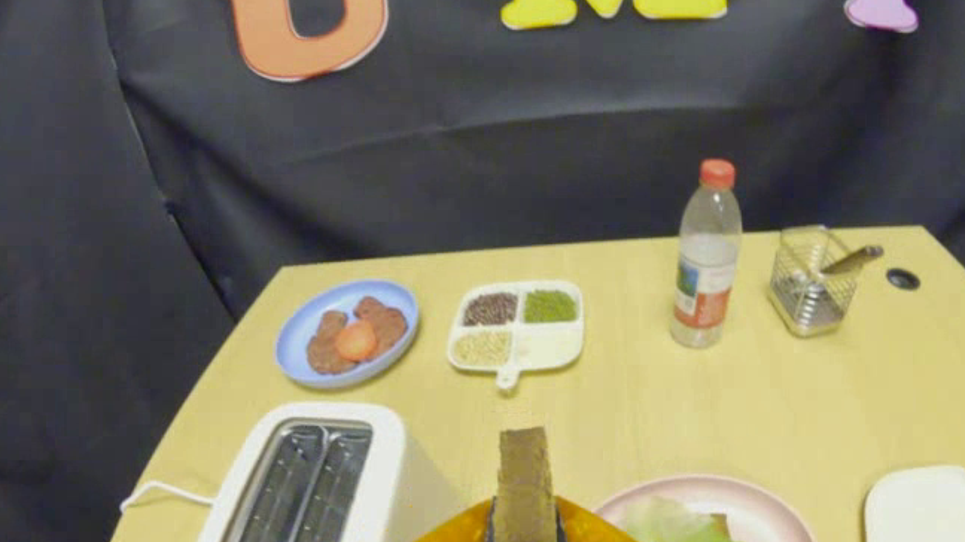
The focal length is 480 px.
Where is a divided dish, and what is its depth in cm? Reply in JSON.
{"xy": [518, 326], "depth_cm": 57.4}
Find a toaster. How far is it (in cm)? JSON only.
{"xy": [306, 520], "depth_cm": 23.1}
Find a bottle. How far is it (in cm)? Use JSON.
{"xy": [708, 253], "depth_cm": 45.1}
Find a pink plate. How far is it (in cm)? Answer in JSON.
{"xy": [769, 520], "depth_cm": 32.3}
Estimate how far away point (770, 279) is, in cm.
58.3
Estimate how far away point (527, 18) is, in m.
0.627
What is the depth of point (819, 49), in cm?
61.9
